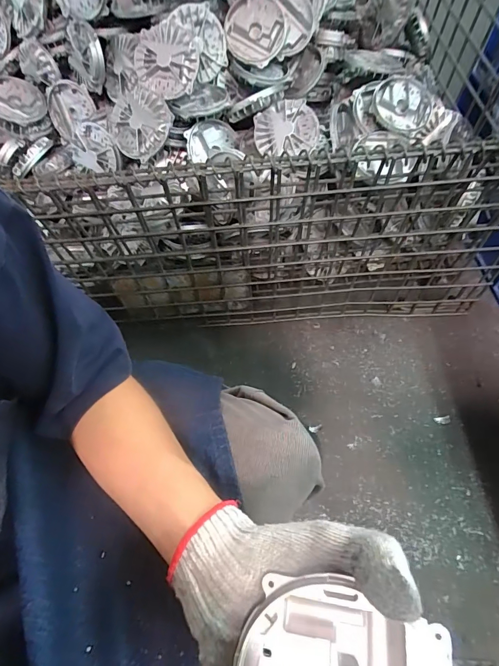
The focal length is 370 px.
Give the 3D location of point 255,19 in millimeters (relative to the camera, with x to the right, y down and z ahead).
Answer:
(12, -581, 691)

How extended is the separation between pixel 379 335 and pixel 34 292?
2.560 feet

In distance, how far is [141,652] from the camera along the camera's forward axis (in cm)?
27.9

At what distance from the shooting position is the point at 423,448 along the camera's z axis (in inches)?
31.11

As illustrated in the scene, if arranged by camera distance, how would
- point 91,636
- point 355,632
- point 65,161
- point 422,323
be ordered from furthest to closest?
point 422,323 > point 65,161 > point 91,636 > point 355,632

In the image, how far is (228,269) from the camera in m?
0.647

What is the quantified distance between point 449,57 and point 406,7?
12.2 cm

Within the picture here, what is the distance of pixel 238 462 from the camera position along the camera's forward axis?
0.319 m

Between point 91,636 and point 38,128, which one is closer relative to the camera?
point 91,636

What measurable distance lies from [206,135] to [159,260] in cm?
24.2

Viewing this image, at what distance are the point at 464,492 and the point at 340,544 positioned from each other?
691 millimetres

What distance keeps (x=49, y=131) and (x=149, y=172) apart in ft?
1.523

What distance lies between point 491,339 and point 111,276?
844 millimetres

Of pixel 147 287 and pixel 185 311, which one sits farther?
pixel 185 311

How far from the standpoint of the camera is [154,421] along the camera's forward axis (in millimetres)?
334

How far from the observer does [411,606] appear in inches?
6.81

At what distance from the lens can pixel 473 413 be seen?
80.6cm

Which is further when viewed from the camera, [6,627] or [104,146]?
[104,146]

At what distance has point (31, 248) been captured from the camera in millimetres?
256

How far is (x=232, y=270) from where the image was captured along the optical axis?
0.650m

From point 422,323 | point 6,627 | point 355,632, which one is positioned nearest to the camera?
point 355,632

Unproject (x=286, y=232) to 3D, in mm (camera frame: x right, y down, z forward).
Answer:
(73, -197, 733)

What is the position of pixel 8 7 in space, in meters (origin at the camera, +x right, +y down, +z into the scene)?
(-0.520, -0.701, 0.805)
